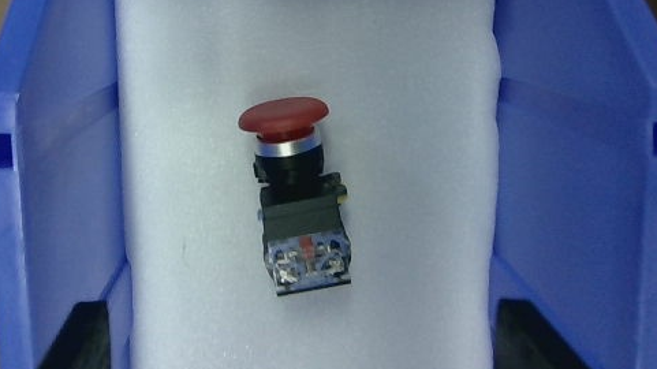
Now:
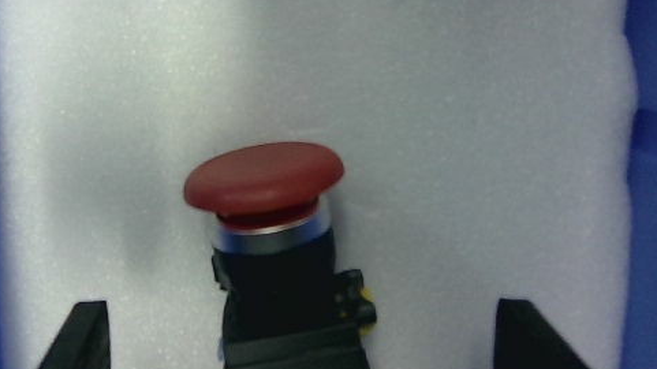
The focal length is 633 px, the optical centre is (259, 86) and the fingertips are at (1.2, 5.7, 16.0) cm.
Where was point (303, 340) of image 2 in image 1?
[306, 205]
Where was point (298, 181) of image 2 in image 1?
[303, 115]
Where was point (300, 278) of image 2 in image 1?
[304, 170]
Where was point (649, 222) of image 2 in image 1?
[509, 145]
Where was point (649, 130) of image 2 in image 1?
[508, 90]
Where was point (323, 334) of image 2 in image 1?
[317, 201]
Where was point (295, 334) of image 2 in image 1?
[302, 201]
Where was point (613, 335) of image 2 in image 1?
[490, 212]
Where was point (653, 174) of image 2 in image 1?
[511, 116]
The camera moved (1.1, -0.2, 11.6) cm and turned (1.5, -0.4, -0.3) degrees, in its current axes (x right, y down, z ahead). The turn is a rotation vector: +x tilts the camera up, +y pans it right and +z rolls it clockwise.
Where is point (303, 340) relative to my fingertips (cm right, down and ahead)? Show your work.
Same point in image 1: (306, 205)
Lens distortion: small
With the camera's turn undone = (306, 205) rotated by (-1.5, 0.4, 0.3) degrees = (310, 223)
Disparity in y = 223 - 340 = -117 px
Pixels from centre = 223 - 86 = 137 px
Depth = (focal length · move down - pixels from centre · move ahead) / disparity = (633 · (-0.2) - 137 · 11.6) / (-117) = (-126.6 - 1589.2) / (-117) = -1715.8 / (-117) = 14.7 cm
Right of the camera = (x - centre x) · depth / focal length = (303 - 259) · 14.7 / 633 = 1.0 cm
Down from the camera = (y - centre y) · depth / focal length = (340 - 86) · 14.7 / 633 = 5.9 cm
Offset = (right, down, depth) - fingertips = (1.0, 5.9, 14.7) - (1.2, 5.7, 16.0) = (-0.2, 0.2, -1.3) cm
Between the fingers? yes
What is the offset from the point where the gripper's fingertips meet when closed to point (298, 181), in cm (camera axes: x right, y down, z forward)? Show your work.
Same point in image 1: (303, 115)
Lens distortion: small
With the camera's turn undone = (303, 115) rotated by (-1.5, 0.4, 0.3) degrees = (307, 132)
Disparity in y = 132 - 181 = -49 px
Pixels from centre = 132 - 86 = 46 px
Depth = (focal length · move down - pixels from centre · move ahead) / disparity = (633 · (-0.2) - 46 · 11.6) / (-49) = (-126.6 - 533.6) / (-49) = -660.2 / (-49) = 13.5 cm
Right of the camera = (x - centre x) · depth / focal length = (298 - 259) · 13.5 / 633 = 0.8 cm
Down from the camera = (y - centre y) · depth / focal length = (181 - 86) · 13.5 / 633 = 2.0 cm
Offset = (right, down, depth) - fingertips = (0.8, 2.0, 13.5) - (1.2, 5.7, 16.0) = (-0.4, -3.7, -2.5) cm
Between the fingers? no
